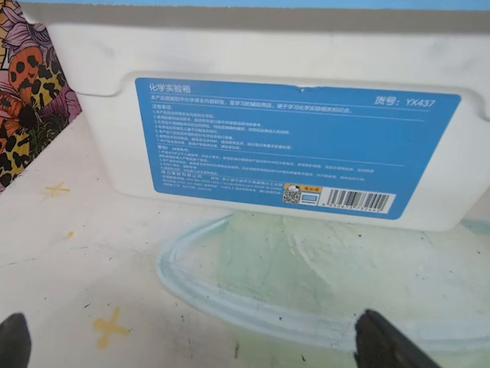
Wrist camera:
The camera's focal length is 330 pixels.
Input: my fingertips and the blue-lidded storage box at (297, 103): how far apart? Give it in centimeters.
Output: It's 12.9 cm.
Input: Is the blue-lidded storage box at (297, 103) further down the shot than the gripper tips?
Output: No.
